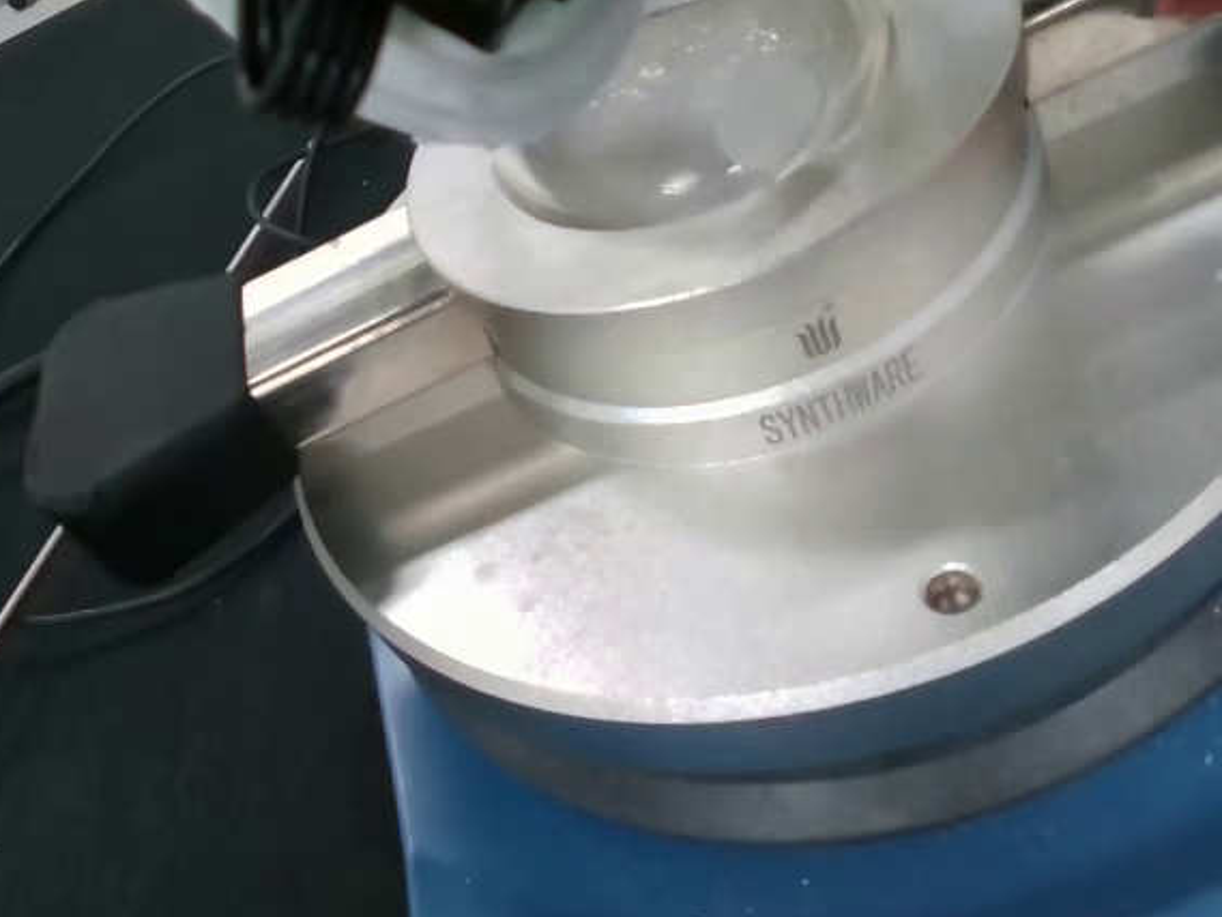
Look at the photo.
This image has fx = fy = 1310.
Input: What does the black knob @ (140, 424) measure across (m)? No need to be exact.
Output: Roughly 0.03 m.
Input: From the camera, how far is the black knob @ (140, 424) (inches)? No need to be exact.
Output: Roughly 7 in.
